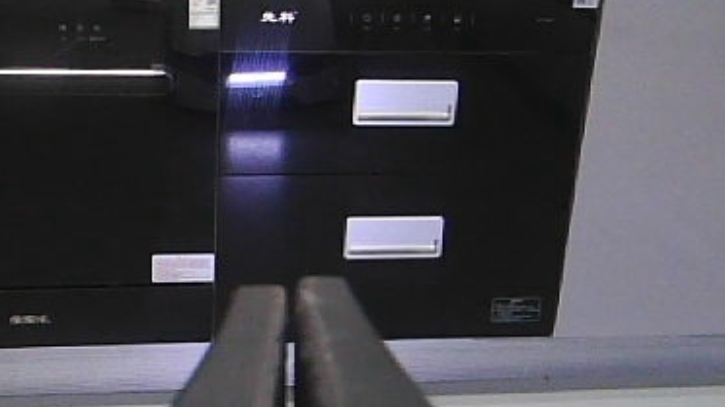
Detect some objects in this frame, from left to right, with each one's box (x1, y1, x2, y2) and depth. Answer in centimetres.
- small white object: [343, 216, 444, 261]; 159.1 cm
- small white object: [353, 80, 458, 127]; 151.0 cm

